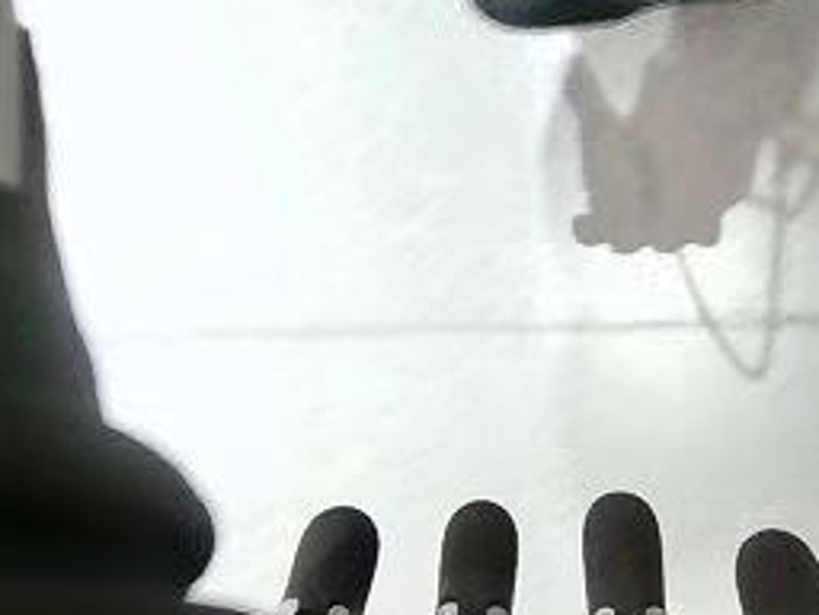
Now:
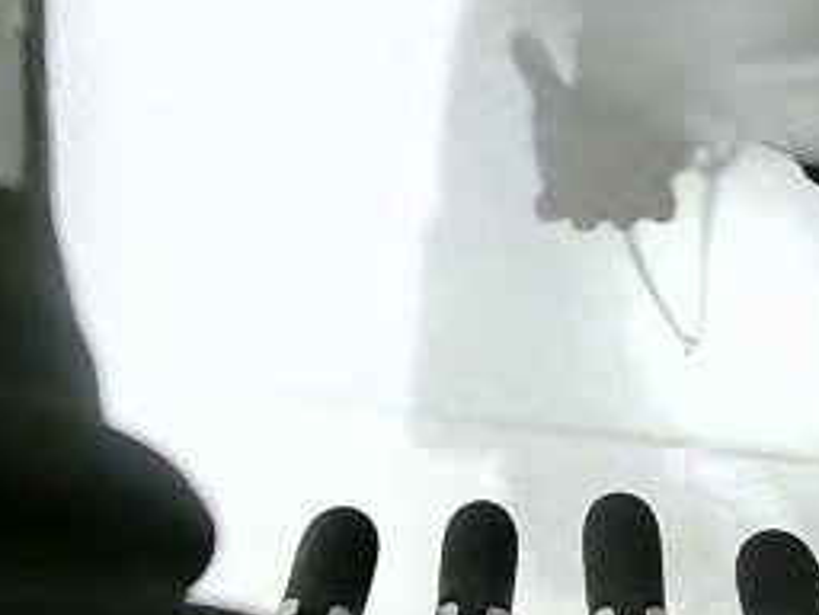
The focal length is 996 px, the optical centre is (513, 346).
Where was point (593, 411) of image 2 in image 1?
[249, 287]
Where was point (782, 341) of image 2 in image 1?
[420, 195]
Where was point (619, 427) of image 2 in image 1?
[276, 299]
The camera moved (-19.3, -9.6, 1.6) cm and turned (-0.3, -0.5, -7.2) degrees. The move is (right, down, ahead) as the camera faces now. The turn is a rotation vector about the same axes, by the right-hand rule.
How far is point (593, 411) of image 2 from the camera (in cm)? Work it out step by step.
Same point in image 1: (249, 287)
Lens distortion: small
With the camera's turn undone = (249, 287) rotated by (0.3, 0.5, 7.2) degrees = (268, 250)
Shift in x = 268 − 593 = -325 px
Pixels from centre = 268 − 513 = -245 px
Depth = (focal length × move right − pixels from centre × move ahead) / shift = (996 × (-19.3) − (-245) × 1.6) / (-325) = (-19222.8 − (-392)) / (-325) = -18830.8 / (-325) = 57.9 cm
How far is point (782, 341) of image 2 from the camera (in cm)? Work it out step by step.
Same point in image 1: (420, 195)
Lens distortion: small
With the camera's turn undone = (420, 195) rotated by (0.3, 0.5, 7.2) degrees = (449, 180)
Shift in x = 449 − 782 = -333 px
Pixels from centre = 449 − 513 = -64 px
Depth = (focal length × move right − pixels from centre × move ahead) / shift = (996 × (-19.3) − (-64) × 1.6) / (-333) = (-19222.8 − (-102.4)) / (-333) = -19120.4 / (-333) = 57.4 cm
